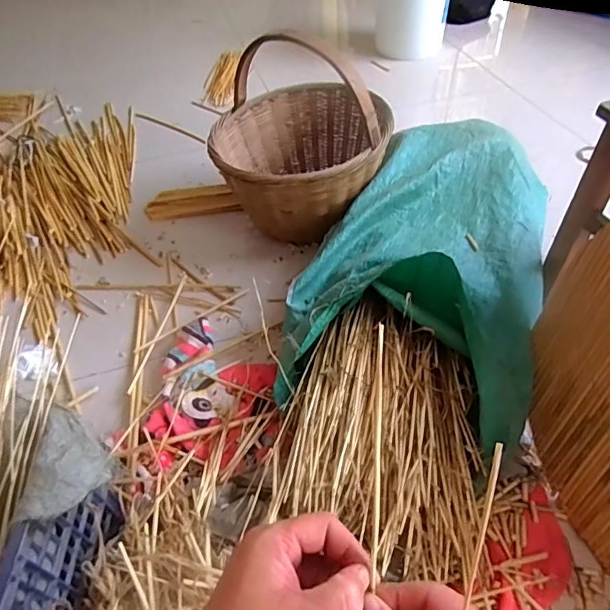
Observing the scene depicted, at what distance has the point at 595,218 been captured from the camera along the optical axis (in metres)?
0.779

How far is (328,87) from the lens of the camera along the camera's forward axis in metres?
1.256

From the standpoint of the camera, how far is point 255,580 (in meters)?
0.259

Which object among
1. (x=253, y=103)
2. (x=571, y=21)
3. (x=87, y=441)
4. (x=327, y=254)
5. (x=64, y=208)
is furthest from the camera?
(x=571, y=21)

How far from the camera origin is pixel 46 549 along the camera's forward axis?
56.4 centimetres

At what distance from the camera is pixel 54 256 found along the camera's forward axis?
1244mm

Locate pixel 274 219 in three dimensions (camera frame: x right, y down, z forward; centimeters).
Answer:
(-6.9, -19.3, 109.4)

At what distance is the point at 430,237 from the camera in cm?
95.1

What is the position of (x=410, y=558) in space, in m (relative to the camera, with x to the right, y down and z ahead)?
(0.145, 0.349, 0.665)

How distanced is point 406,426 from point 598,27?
2.103 metres

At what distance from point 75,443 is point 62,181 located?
44.13 inches

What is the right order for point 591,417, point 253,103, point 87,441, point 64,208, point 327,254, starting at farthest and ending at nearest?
point 64,208, point 253,103, point 327,254, point 591,417, point 87,441

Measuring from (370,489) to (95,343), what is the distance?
2.214 feet

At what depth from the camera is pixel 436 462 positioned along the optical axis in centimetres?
72.7

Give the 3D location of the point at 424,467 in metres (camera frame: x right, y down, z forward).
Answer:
(0.169, 0.229, 0.684)

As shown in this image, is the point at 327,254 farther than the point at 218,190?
No

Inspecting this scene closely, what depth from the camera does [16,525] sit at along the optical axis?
505mm

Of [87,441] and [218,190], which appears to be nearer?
[87,441]

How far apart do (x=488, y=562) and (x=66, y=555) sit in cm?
56.0

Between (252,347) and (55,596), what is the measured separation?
536 millimetres

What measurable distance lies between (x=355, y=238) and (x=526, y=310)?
13.92 inches

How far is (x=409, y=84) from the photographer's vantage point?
6.342 ft

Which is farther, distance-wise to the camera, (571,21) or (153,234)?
(571,21)
